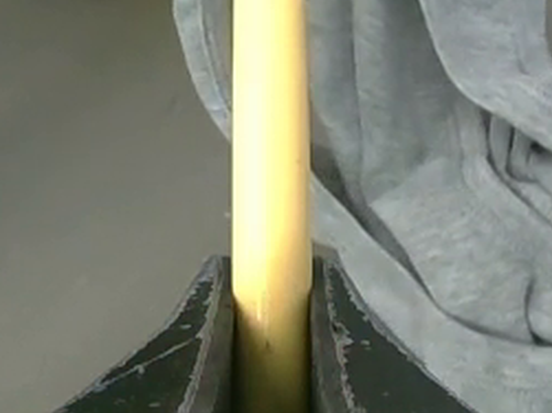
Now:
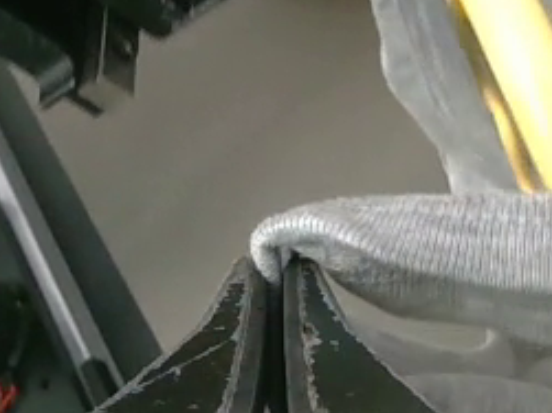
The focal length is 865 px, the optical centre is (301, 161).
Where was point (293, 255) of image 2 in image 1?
moved
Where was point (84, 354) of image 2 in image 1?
out of view
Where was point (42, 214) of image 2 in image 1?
out of view
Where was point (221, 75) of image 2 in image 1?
out of view
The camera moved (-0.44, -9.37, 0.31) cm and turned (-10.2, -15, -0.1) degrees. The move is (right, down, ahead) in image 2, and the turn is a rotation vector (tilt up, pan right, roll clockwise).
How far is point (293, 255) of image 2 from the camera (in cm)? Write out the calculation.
In image 1: it moved, so can't triangulate
Depth ≈ 13.8 cm
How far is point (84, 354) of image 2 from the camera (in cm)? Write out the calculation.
In image 1: out of view, so can't triangulate
Depth ≈ 46.6 cm
